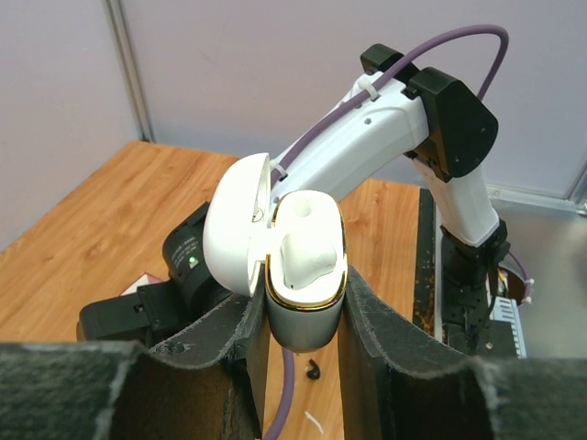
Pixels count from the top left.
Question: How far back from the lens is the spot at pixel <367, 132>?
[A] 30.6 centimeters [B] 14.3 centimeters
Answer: [A]

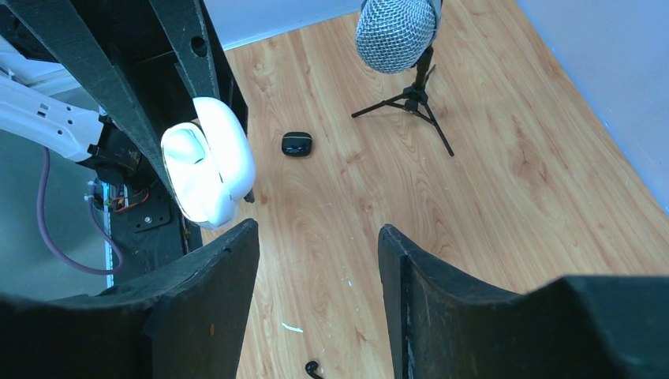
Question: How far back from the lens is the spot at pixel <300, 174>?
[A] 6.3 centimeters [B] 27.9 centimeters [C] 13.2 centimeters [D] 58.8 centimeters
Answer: [D]

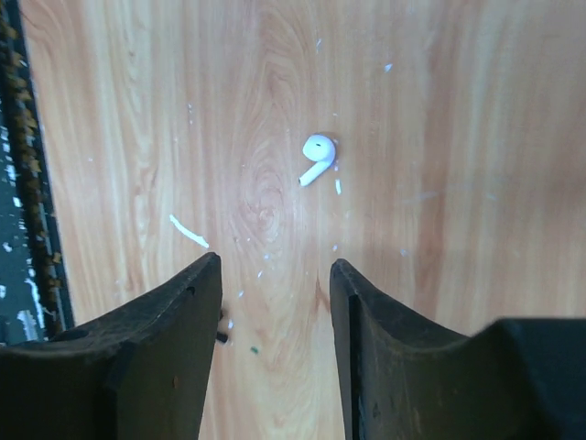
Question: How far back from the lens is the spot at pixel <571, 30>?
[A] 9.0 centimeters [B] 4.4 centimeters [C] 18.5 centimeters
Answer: [C]

